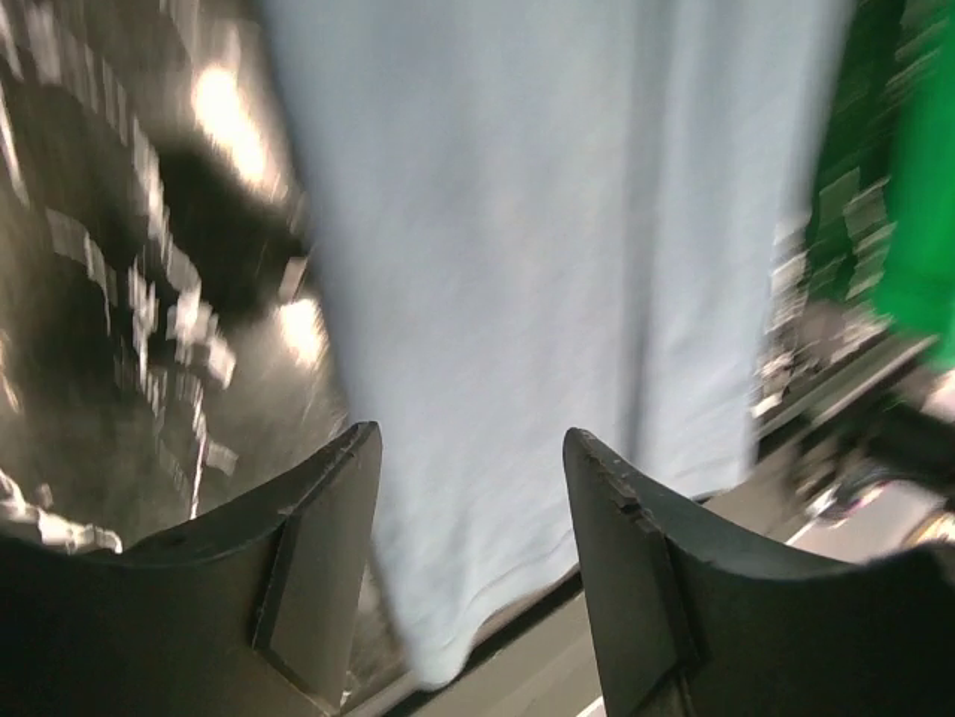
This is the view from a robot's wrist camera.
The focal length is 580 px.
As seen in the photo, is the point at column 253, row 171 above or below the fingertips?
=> above
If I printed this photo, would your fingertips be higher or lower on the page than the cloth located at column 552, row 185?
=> lower
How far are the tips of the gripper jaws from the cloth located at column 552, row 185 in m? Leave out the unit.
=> 0.099
